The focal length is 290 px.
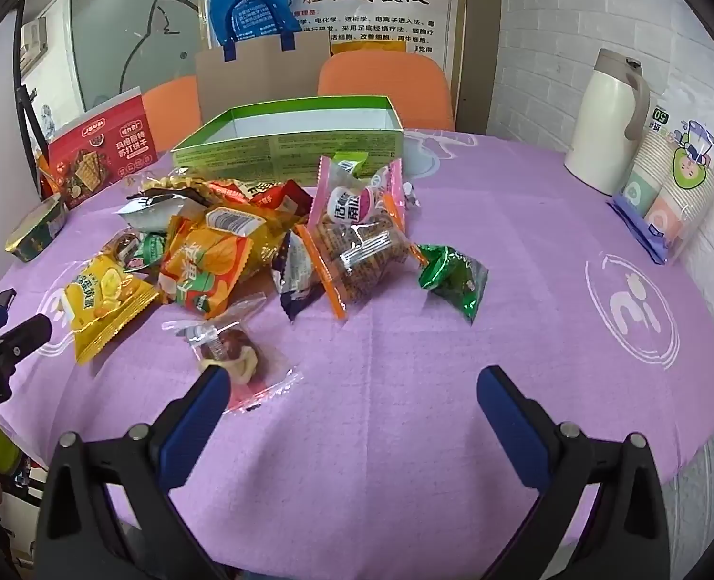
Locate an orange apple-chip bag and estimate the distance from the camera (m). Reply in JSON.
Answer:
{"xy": [203, 266], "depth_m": 0.182}

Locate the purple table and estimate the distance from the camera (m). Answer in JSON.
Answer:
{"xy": [460, 343], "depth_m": 0.182}

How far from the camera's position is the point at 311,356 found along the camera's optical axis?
178 millimetres

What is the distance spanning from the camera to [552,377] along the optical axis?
16.0cm

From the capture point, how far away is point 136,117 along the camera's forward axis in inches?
14.13

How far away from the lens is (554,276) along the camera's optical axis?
0.729 ft

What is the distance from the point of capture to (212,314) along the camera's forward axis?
178 millimetres

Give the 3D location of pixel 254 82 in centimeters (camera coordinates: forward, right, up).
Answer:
(66.4, -29.7, 60.9)

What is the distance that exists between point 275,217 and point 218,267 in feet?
0.19

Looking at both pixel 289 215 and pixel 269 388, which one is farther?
pixel 289 215

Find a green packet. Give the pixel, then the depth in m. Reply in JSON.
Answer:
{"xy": [453, 278], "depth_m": 0.191}

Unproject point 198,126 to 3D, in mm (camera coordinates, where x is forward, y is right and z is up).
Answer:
(745, -517, 531)

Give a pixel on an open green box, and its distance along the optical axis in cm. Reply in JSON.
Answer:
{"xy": [289, 145], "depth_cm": 28.1}

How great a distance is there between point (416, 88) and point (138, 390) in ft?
2.68

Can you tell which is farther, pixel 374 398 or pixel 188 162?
pixel 188 162

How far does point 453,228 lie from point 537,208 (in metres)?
0.14

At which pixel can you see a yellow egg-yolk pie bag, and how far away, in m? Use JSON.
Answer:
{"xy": [105, 300], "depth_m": 0.173}

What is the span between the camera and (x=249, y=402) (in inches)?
6.11

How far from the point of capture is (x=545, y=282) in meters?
0.22

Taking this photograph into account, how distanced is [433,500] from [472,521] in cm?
2.6

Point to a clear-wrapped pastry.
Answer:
[236, 357]

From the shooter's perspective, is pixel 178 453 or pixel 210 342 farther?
pixel 210 342

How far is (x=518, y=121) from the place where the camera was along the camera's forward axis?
0.72 meters
